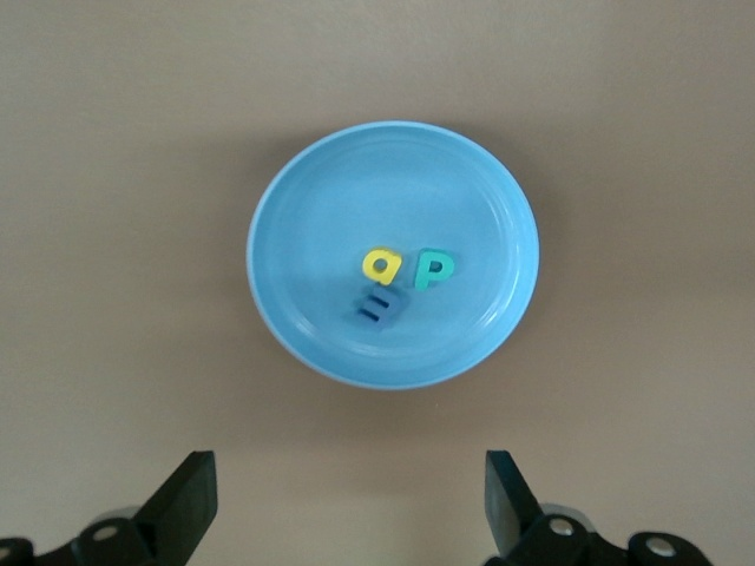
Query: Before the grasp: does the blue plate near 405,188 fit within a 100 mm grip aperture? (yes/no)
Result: no
